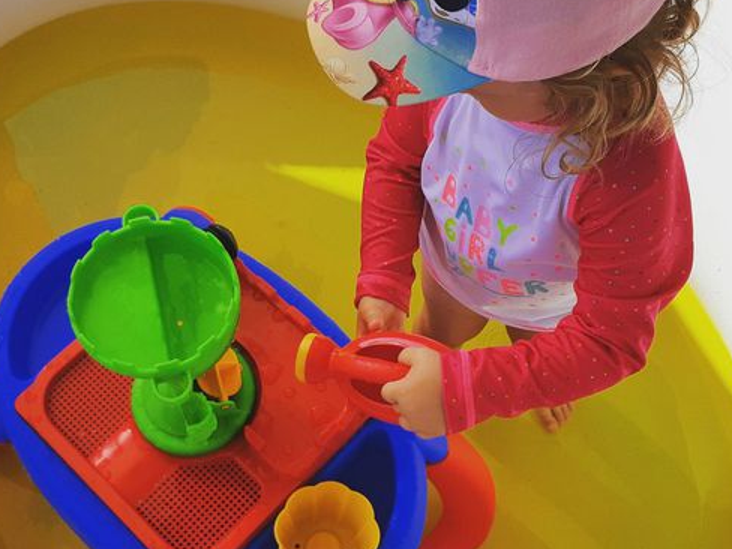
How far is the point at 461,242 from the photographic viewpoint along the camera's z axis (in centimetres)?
71

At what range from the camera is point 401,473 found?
769 millimetres

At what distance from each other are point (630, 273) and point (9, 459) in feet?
2.20

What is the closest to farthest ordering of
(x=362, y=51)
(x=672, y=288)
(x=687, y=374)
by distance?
(x=362, y=51)
(x=672, y=288)
(x=687, y=374)

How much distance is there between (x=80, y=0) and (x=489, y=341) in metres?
0.68

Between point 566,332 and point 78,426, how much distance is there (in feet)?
1.42

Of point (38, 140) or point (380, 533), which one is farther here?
point (38, 140)

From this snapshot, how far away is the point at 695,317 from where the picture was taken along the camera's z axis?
40.4 inches

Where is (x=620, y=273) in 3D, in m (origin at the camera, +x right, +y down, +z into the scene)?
(0.17, 0.00, 0.59)

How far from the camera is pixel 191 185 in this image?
1.08 metres

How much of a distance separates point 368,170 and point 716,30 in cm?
45

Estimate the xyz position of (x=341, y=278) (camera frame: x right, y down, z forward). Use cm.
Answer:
(-3, 0, 104)

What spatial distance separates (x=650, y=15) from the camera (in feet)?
1.51

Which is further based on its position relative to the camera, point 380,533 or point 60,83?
point 60,83

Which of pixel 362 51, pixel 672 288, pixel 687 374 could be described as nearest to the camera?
pixel 362 51

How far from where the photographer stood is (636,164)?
1.83ft

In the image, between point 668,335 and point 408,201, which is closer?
point 408,201

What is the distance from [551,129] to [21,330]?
546mm

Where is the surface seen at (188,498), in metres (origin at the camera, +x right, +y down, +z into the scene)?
(-0.15, 0.19, 0.75)

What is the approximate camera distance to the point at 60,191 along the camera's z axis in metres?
1.06

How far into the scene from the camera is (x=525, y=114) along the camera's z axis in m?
0.55

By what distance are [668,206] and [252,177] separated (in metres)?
0.62

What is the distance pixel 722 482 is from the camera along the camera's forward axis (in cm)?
96
